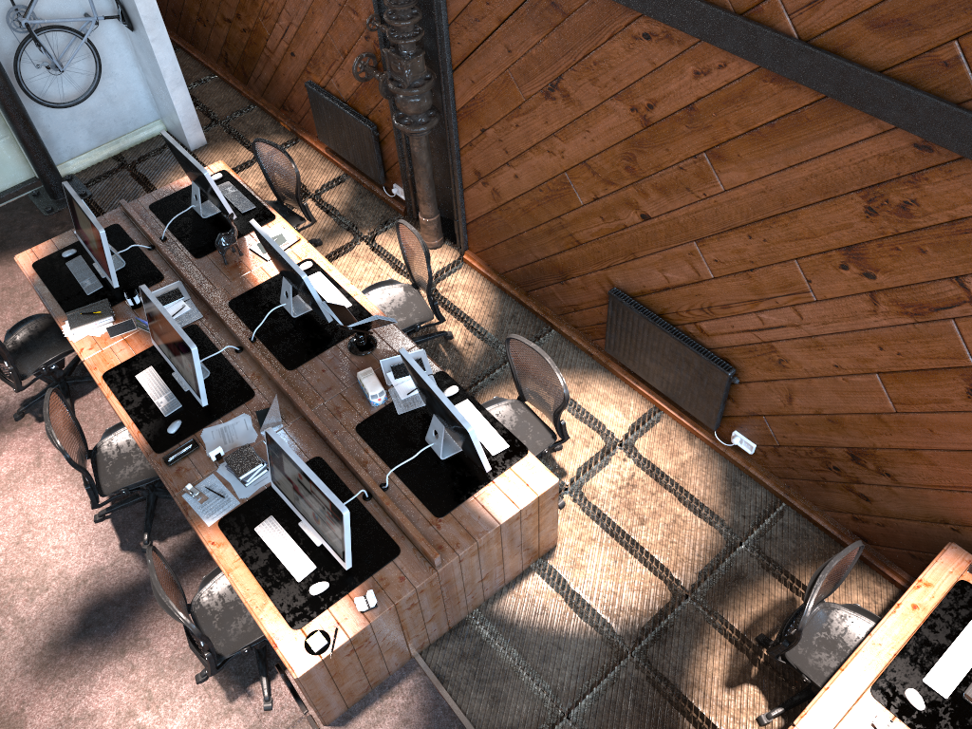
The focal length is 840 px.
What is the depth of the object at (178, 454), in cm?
500.7
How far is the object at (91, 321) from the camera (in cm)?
574.8
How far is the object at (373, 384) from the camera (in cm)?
521.7
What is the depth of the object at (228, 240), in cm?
602.4
